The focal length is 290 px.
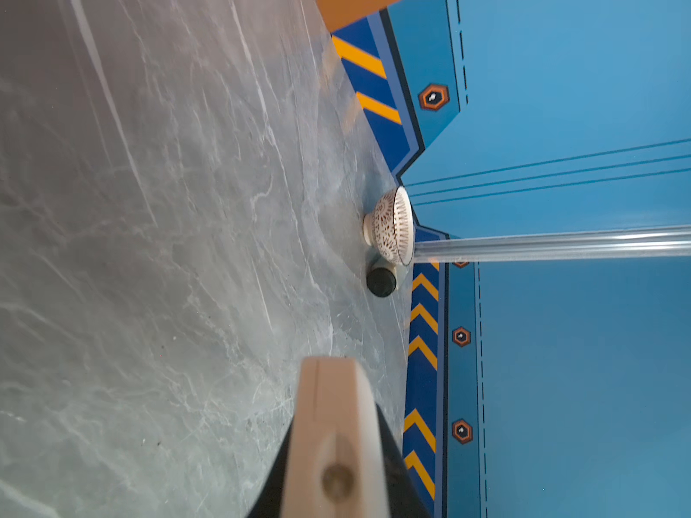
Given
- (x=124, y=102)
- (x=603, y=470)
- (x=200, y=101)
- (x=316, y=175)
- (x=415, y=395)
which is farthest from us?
(x=415, y=395)

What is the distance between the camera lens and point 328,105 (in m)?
0.36

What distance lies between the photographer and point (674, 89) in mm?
381

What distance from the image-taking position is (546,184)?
1.864 feet

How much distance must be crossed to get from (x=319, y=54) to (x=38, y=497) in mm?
411

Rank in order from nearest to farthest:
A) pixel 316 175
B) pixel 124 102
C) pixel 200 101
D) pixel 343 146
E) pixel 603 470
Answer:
pixel 124 102, pixel 200 101, pixel 316 175, pixel 343 146, pixel 603 470

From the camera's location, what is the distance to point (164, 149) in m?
0.17

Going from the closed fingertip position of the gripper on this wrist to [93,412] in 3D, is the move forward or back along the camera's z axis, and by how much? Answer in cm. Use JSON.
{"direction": "forward", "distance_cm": 4.5}

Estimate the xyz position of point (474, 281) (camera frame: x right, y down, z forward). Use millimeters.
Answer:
(340, 55, 775)

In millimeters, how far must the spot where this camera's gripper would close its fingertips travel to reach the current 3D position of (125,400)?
129

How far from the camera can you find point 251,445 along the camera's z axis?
232 millimetres

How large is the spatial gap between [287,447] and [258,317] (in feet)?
0.60

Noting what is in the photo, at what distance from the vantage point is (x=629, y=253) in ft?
2.13

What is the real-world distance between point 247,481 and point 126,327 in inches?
6.01

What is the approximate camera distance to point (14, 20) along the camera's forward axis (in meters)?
0.12

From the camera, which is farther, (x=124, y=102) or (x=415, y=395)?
(x=415, y=395)

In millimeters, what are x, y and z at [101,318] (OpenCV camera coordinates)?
(-123, 28, 143)

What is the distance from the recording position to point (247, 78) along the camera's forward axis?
0.784ft

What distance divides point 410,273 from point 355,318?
332mm

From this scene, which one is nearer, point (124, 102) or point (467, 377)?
point (124, 102)

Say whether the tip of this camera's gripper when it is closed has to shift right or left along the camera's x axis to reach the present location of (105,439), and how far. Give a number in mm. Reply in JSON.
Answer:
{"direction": "left", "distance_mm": 117}

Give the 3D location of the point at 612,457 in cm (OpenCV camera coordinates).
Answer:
(49.4, 34.3, 55.4)

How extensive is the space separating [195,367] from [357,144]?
360 mm

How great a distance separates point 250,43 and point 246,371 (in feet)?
0.84

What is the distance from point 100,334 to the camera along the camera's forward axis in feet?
0.47

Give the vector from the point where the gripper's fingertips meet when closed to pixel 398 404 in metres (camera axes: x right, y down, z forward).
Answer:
(0.109, 0.225, 0.497)

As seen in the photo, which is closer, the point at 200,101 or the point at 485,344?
the point at 200,101
